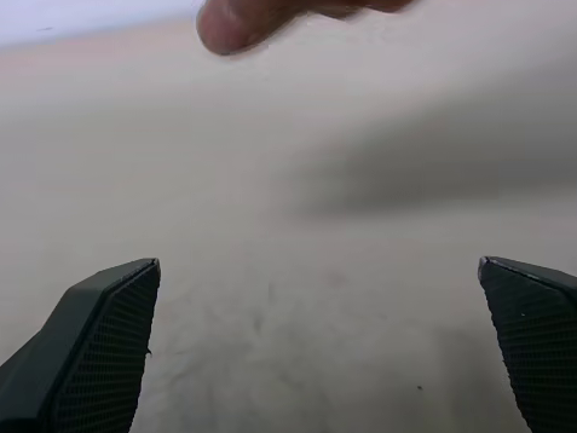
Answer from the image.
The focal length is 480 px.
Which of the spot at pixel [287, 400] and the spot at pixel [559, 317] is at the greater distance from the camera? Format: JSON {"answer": "spot at pixel [287, 400]"}
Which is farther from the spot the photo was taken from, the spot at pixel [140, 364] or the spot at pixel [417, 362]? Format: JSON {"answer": "spot at pixel [417, 362]"}
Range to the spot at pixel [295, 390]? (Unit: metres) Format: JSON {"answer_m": 0.137}
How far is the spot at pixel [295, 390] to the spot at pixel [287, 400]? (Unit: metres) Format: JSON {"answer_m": 0.004}
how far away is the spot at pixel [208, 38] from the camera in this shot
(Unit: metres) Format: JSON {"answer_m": 0.121}
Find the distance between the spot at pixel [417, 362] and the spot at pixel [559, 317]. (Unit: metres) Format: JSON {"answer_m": 0.061}
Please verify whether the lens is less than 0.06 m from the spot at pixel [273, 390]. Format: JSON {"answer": false}
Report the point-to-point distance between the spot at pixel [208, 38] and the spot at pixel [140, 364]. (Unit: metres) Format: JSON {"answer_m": 0.081}
